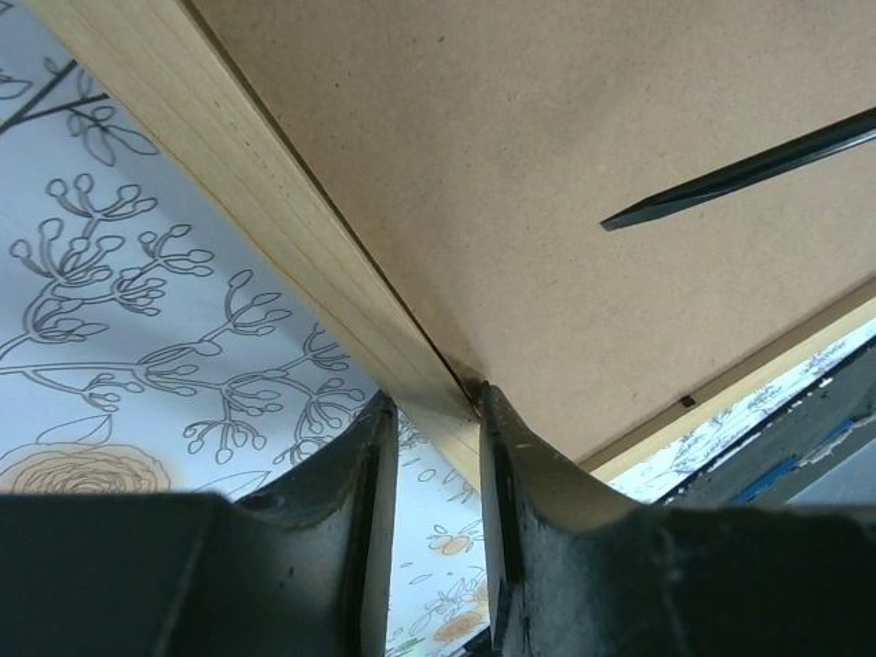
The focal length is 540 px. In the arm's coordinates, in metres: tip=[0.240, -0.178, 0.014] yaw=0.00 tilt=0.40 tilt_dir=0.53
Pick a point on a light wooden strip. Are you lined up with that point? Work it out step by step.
Light wooden strip: pixel (147, 51)
Where the gripper would land: (438, 400)
Gap right in the picture ≈ -0.046 m
Gap up in the picture ≈ 0.092 m
Picture right, in the arm's axes = (cos(yaw), sin(yaw)) = (cos(0.00), sin(0.00)) = (1.000, 0.000)
Picture up, in the arm's axes = (-sin(yaw), cos(yaw)) = (0.000, 1.000)
Move = gap right * picture right + gap up * picture up = -0.046 * (1.000, 0.000) + 0.092 * (0.000, 1.000) = (-0.046, 0.092) m
Goal = tip + move = (0.240, -0.178) + (-0.046, 0.092) = (0.194, -0.086) m
Length of the move = sqrt((-0.046)^2 + 0.092^2) = 0.103 m
Lined up (within 0.02 m)? 0.103 >= 0.02, so no
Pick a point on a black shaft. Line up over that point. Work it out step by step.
Black shaft: pixel (853, 130)
Where the gripper would land: (438, 400)
Gap right in the picture ≈ 0.049 m
Gap up in the picture ≈ 0.082 m
Picture right, in the arm's axes = (cos(yaw), sin(yaw)) = (cos(0.00), sin(0.00)) = (1.000, 0.000)
Picture up, in the arm's axes = (-sin(yaw), cos(yaw)) = (0.000, 1.000)
Move = gap right * picture right + gap up * picture up = 0.049 * (1.000, 0.000) + 0.082 * (0.000, 1.000) = (0.049, 0.082) m
Goal = tip + move = (0.240, -0.178) + (0.049, 0.082) = (0.289, -0.096) m
Length of the move = sqrt(0.049^2 + 0.082^2) = 0.096 m
Already lined up (within 0.02 m)? 0.096 >= 0.02, so no
